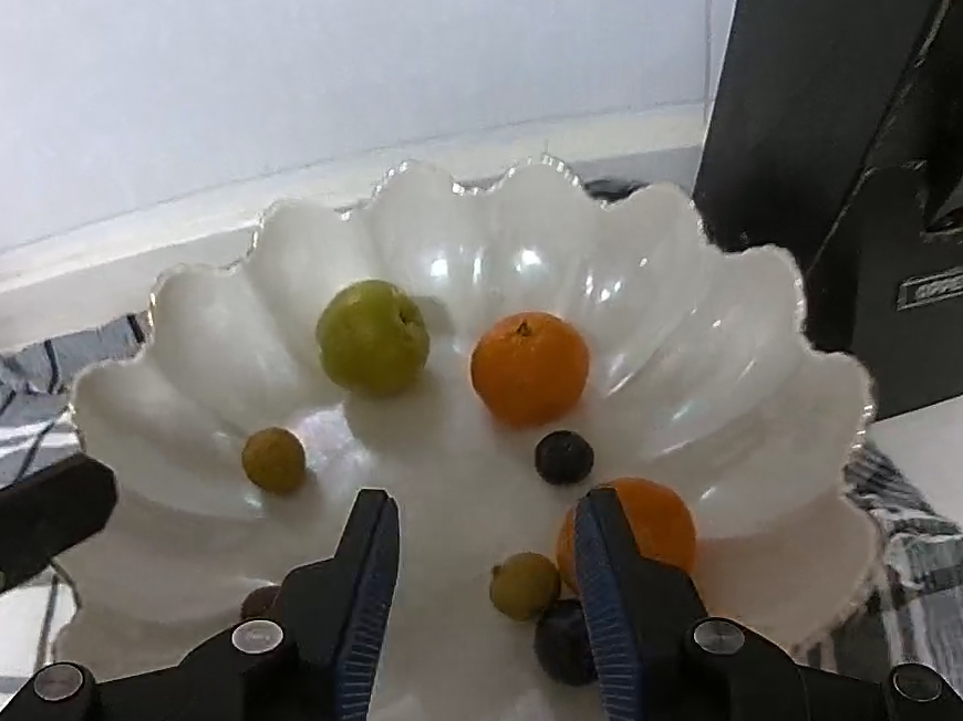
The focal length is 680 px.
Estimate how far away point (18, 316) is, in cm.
36.6
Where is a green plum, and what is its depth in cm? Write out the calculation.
Pixel: (372, 333)
Opposite edges: (321, 313), (425, 365)
Size in the image = √((425 - 321)² + (365 - 313)²) = 116 px
True size ≈ 4.9 cm
Distance = focal length × true size / size in the image = 680 × 4.9 / 116 = 28.7 cm
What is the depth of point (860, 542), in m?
0.156
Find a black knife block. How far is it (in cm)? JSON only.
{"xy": [841, 96], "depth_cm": 19.0}
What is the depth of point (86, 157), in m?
0.330
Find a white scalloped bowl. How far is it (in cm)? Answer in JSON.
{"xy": [809, 362], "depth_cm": 21.4}
